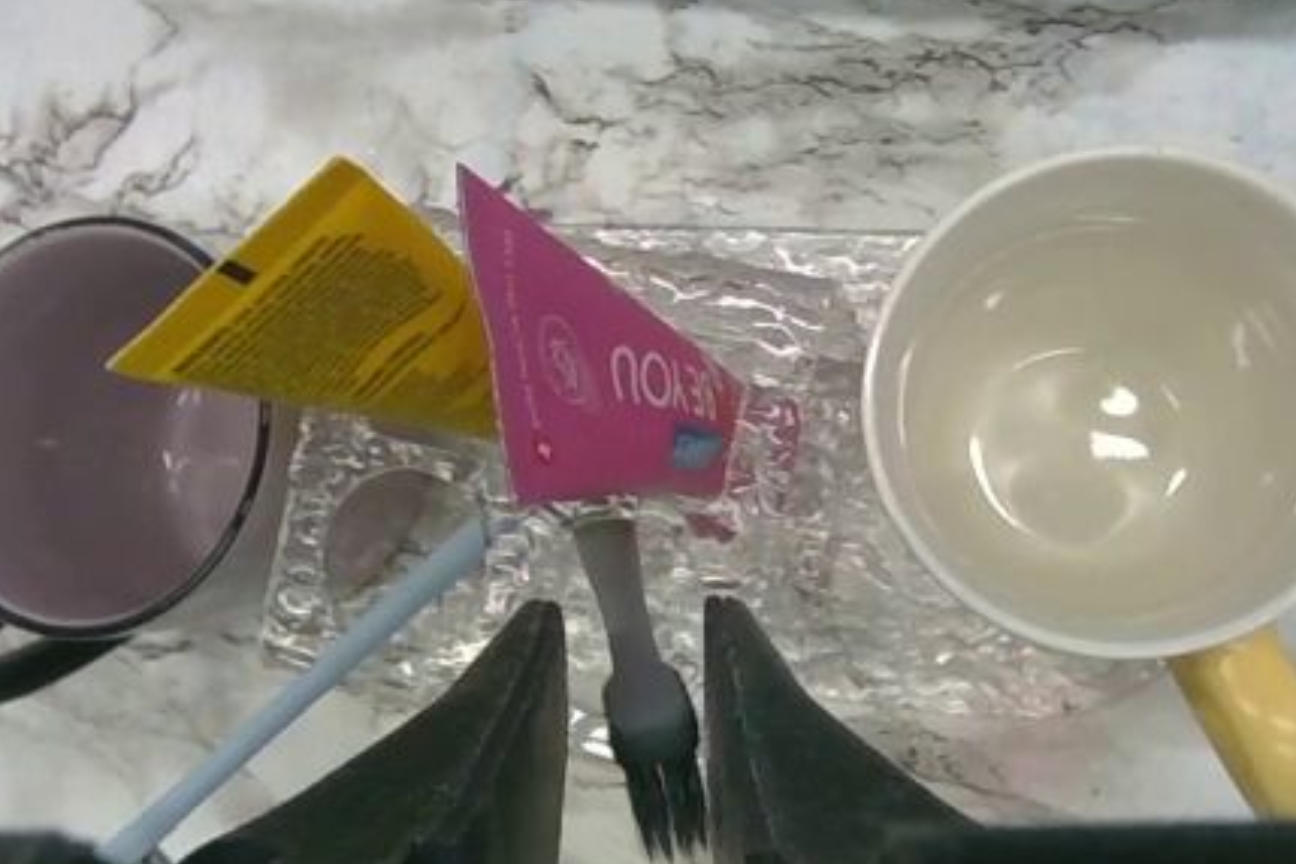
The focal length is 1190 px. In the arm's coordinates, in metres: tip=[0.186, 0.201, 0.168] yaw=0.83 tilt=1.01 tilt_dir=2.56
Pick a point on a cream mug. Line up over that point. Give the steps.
Cream mug: at (1134, 370)
Spot straight below the gripper: (818, 622)
Error right in the image ≈ 0.077 m
Error up in the image ≈ 0.057 m
Image right, in the arm's axes = (cos(yaw), sin(yaw)) = (cos(0.83), sin(0.83)) = (0.675, 0.738)
Image up, in the arm's axes = (-sin(yaw), cos(yaw)) = (-0.738, 0.675)
Move = error right × image right + error up × image up = 0.077 × (0.675, 0.738) + 0.057 × (-0.738, 0.675) = (0.010, 0.095) m
Goal = tip + move = (0.186, 0.201) + (0.010, 0.095) = (0.196, 0.296) m
Distance to move = √(0.010² + 0.095²) = 0.096 m
Lined up already (within 0.02 m)? 0.096 ≥ 0.02, so no
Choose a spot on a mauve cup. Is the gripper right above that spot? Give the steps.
Mauve cup: at (101, 506)
Spot straight below the gripper: (818, 622)
Error right in the image ≈ -0.176 m
Error up in the image ≈ 0.032 m
Image right, in the arm's axes = (cos(yaw), sin(yaw)) = (cos(0.83), sin(0.83)) = (0.675, 0.738)
Image up, in the arm's axes = (-sin(yaw), cos(yaw)) = (-0.738, 0.675)
Move = error right × image right + error up × image up = -0.176 × (0.675, 0.738) + 0.032 × (-0.738, 0.675) = (-0.142, -0.108) m
Goal = tip + move = (0.186, 0.201) + (-0.142, -0.108) = (0.044, 0.093) m
Distance to move = √((-0.142)² + (-0.108)²) = 0.178 m
Lined up (within 0.02 m)? 0.178 ≥ 0.02, so no
